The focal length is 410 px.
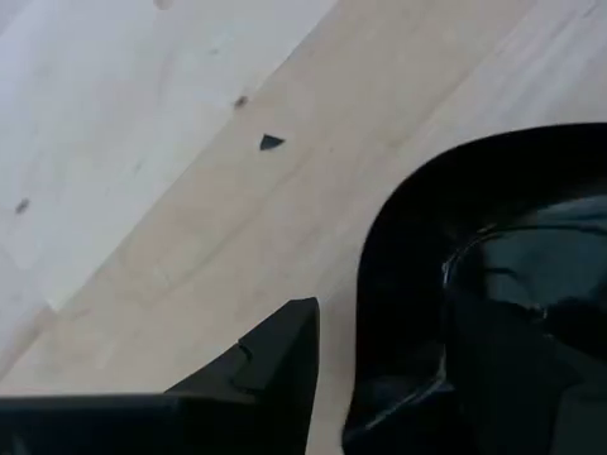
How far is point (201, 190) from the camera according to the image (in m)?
0.132

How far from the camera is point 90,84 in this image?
0.147 m

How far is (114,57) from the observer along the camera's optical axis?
0.145 meters

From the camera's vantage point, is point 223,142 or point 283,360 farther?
point 223,142

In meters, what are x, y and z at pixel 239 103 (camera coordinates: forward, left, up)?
(0.132, 0.020, 0.039)

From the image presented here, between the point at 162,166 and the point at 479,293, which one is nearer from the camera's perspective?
the point at 479,293

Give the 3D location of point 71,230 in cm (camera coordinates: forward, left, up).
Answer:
(14.3, 7.7, -0.1)

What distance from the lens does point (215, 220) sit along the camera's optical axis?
0.130m

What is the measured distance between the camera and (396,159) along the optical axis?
4.60 inches

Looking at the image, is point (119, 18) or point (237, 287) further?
point (119, 18)

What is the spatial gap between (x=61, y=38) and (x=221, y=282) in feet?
0.347

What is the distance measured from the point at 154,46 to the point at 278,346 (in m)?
0.116

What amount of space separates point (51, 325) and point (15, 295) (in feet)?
0.058

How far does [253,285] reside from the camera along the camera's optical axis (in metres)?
0.124

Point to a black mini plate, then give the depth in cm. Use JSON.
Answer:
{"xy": [563, 253], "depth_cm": 10.0}

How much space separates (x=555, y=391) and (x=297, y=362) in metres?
0.044

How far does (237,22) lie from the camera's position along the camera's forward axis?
134 mm

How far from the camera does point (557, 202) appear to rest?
0.328 ft
